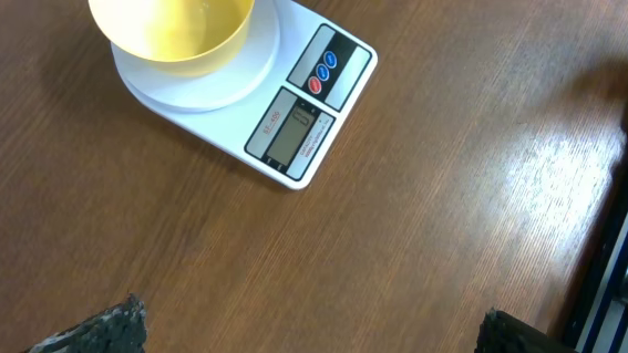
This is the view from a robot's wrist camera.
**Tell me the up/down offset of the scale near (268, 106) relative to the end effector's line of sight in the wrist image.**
0.8 centimeters up

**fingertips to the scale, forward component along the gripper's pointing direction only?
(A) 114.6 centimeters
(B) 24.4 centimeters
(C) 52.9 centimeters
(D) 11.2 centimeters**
(B) 24.4 centimeters

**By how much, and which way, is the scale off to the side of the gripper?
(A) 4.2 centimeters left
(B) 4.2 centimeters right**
(A) 4.2 centimeters left

